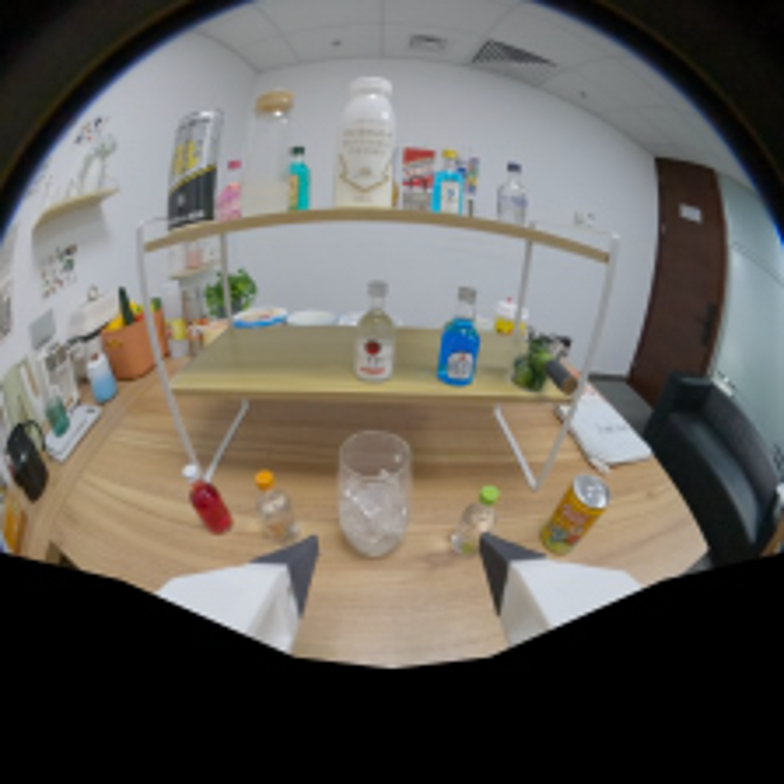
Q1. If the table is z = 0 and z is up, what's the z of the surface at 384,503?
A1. 102 mm.

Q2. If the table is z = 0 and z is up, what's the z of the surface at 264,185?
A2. 358 mm.

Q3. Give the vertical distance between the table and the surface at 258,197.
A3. 347 mm.

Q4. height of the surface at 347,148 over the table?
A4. 387 mm.

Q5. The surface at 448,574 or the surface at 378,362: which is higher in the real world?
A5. The surface at 378,362.

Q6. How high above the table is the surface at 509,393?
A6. 160 mm.

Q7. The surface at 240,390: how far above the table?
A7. 158 mm.

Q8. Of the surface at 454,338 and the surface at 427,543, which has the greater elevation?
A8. The surface at 454,338.

